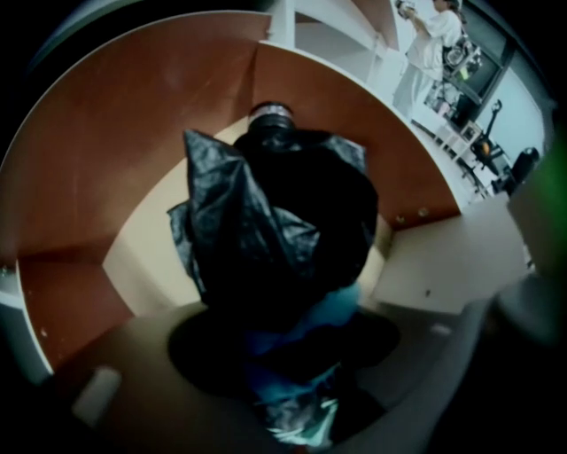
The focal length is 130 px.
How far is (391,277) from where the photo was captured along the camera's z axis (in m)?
0.133

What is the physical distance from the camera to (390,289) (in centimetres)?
12.4

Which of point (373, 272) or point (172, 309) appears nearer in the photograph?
point (172, 309)

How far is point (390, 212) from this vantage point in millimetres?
152

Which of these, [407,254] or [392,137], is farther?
[407,254]

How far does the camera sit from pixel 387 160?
107 millimetres

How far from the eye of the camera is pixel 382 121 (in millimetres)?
81

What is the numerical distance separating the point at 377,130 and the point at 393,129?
0.048ft

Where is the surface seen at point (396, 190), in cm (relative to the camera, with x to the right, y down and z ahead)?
(12.9, -4.2, 12.4)

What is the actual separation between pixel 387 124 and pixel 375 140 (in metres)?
0.020

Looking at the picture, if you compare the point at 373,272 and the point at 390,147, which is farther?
the point at 373,272

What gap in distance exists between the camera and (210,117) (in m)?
0.106

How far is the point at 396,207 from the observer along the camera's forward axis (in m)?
0.141

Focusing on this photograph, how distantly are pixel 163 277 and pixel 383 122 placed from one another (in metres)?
0.237

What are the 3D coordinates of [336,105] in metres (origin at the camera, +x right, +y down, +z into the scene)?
(0.048, -0.112, 0.094)

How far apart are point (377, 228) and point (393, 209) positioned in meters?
0.033

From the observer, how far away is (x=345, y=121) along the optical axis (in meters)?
0.103
